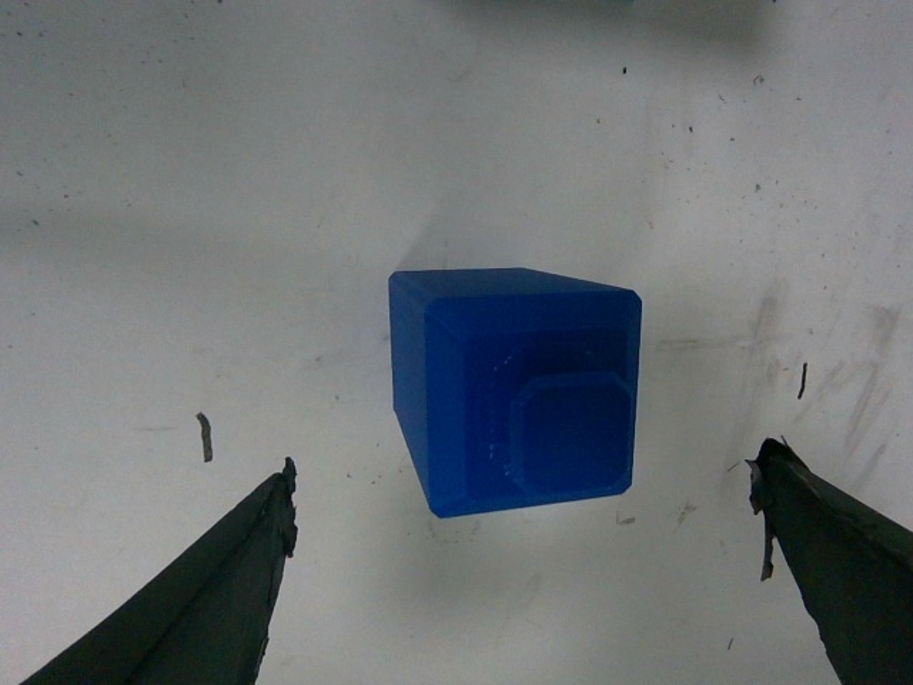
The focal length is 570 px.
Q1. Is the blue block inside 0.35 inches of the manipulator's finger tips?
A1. Nope

